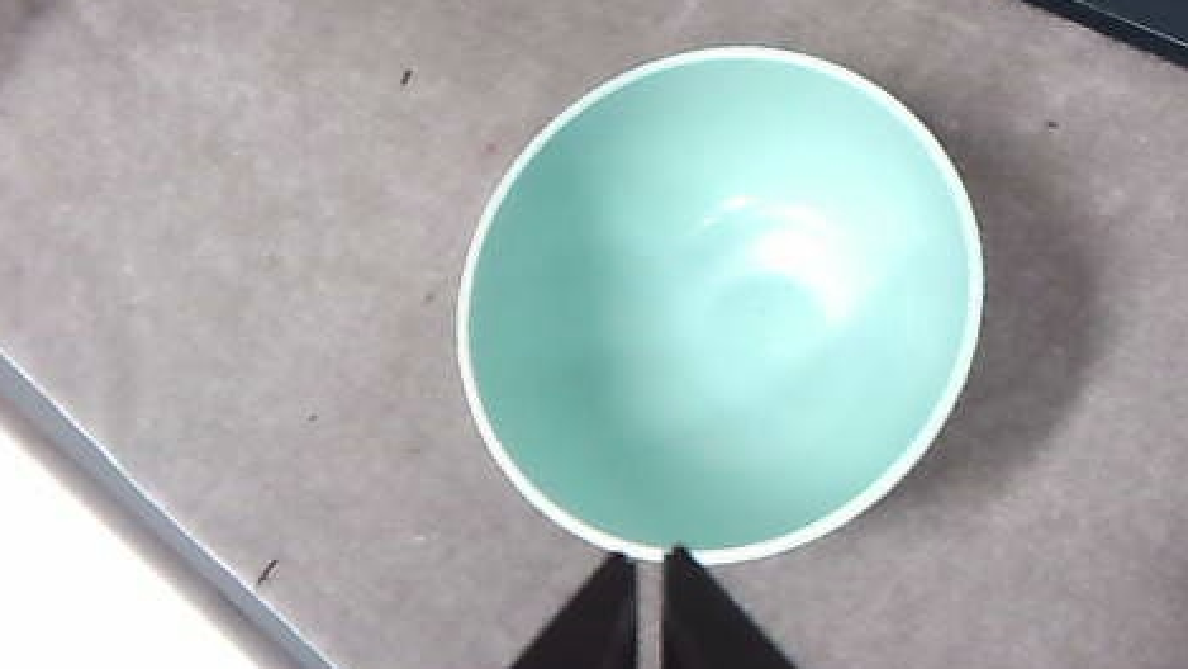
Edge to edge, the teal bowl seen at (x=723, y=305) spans 12cm.
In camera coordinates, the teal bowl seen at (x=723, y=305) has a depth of 30cm.
